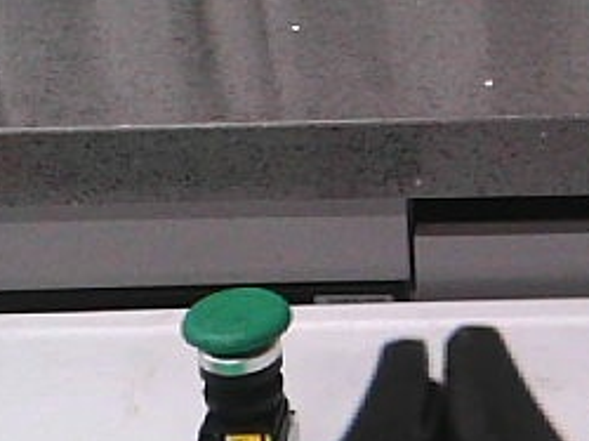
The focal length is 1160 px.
Range to the green cap?
16.0 inches.

What width must the gripper clear to close on the green cap?
1.5 inches.

